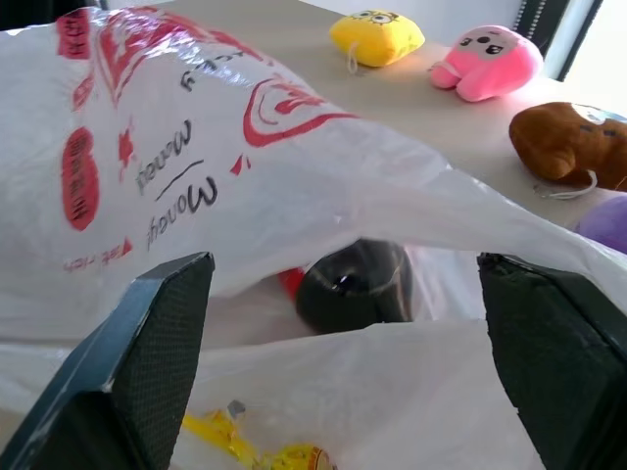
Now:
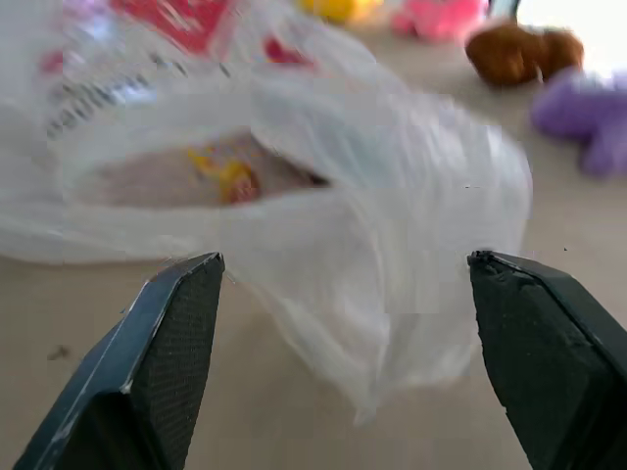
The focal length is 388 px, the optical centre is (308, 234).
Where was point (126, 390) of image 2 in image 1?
on the gripper
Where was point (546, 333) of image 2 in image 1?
on the gripper
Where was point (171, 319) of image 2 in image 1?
on the gripper
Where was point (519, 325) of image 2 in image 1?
on the gripper
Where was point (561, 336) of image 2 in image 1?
on the gripper
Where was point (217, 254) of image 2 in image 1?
on the gripper
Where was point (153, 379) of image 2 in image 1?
on the gripper
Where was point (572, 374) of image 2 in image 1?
on the gripper
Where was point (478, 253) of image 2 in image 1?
on the gripper
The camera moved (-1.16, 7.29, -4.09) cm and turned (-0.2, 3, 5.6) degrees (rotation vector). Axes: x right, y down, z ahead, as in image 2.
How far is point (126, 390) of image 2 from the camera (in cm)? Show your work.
In image 1: it moves with the camera, so can't triangulate
Depth ≈ 5.5 cm
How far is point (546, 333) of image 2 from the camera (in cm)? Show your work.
In image 1: it moves with the camera, so can't triangulate
Depth ≈ 6.6 cm
